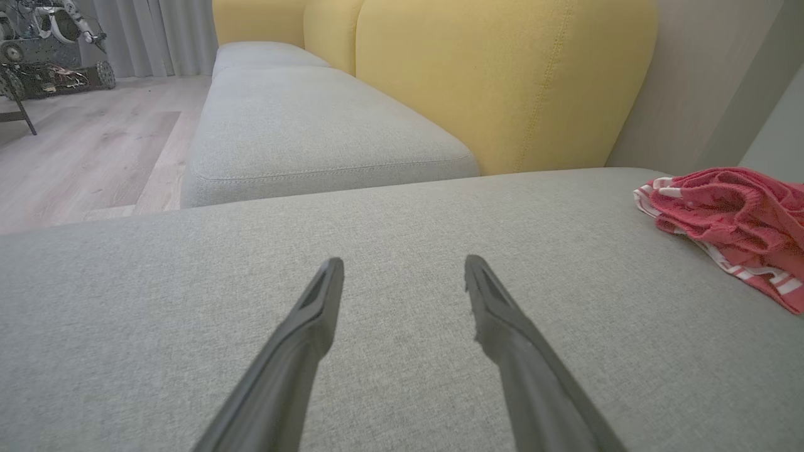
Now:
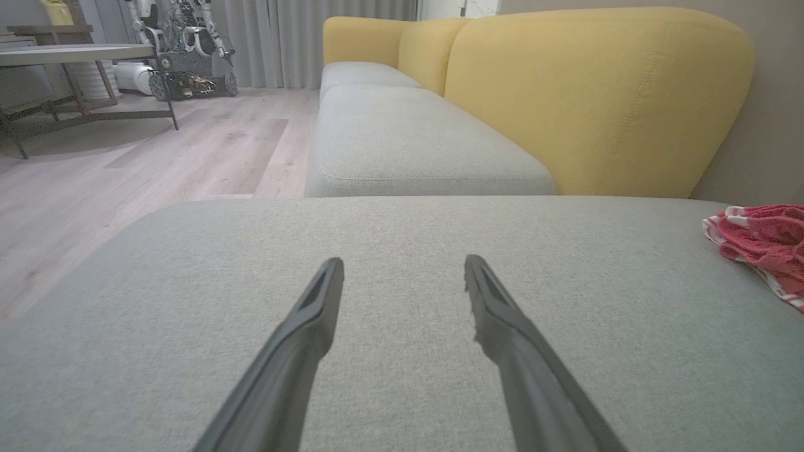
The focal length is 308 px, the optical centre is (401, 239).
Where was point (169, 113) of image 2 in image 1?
[22, 115]
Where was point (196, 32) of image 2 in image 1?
[51, 14]
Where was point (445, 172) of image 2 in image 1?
[354, 160]
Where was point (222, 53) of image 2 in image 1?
[89, 37]
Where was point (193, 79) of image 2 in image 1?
[55, 71]
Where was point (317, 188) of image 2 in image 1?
[191, 193]
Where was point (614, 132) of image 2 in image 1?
[531, 102]
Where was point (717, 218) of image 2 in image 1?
[649, 189]
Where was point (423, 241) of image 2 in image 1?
[314, 262]
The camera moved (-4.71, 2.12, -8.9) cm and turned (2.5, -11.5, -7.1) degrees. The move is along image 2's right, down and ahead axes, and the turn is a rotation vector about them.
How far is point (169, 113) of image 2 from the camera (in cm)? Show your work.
Match in image 1: (22, 115)
Lens distortion: too large to triangulate
Depth ~ 180.5 cm
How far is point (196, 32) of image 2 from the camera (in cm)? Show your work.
Match in image 1: (51, 14)
Lens distortion: too large to triangulate
Depth ~ 256.4 cm
